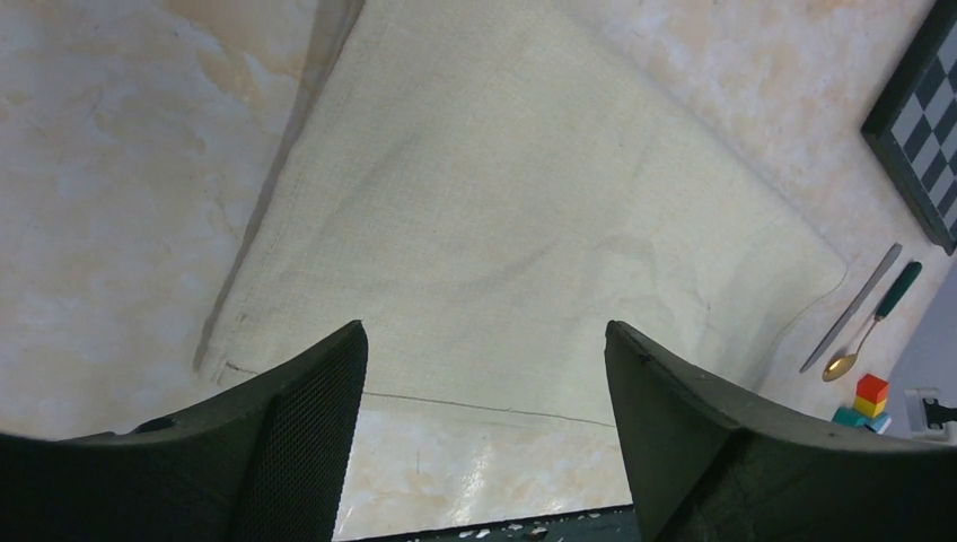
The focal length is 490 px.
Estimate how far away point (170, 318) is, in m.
0.21
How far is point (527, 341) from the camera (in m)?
0.33
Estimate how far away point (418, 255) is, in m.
0.26
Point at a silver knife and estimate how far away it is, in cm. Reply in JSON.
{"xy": [892, 254], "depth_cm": 55.4}
